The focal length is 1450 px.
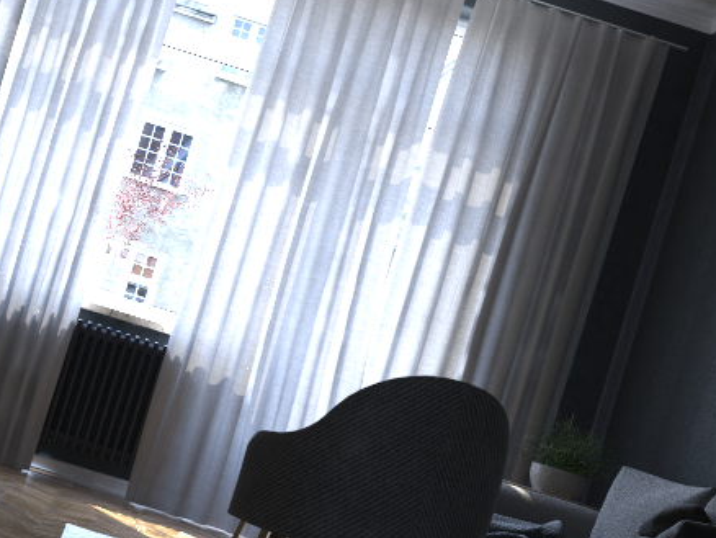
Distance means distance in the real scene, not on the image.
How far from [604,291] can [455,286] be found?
2.59ft

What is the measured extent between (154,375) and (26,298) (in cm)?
71

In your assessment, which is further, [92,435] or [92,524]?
[92,435]

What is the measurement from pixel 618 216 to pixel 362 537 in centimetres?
419

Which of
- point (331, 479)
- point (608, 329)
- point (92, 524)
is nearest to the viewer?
point (331, 479)

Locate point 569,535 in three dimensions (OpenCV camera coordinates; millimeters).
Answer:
(801, 1017, 5611)

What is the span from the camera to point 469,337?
6852mm

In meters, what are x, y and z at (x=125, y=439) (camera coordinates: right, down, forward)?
(-1.08, 0.79, 6.63)

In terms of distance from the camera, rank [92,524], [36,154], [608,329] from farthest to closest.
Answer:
1. [608,329]
2. [36,154]
3. [92,524]

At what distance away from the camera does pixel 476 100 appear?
6873mm

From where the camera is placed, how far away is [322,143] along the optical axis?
6.75 m

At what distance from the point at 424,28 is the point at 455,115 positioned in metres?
0.43

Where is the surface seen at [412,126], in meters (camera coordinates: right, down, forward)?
(0.25, -0.66, 6.82)

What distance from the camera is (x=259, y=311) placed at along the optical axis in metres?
6.65

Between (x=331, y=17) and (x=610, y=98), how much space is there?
1.37 meters

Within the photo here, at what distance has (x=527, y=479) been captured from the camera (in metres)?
6.82

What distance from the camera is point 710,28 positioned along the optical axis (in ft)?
23.9

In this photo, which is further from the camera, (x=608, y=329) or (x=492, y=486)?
(x=608, y=329)

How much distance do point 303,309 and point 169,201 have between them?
860 millimetres

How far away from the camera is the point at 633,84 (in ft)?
22.9

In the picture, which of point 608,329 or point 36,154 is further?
point 608,329

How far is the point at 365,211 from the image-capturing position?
6745mm

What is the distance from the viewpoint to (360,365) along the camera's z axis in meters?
6.73
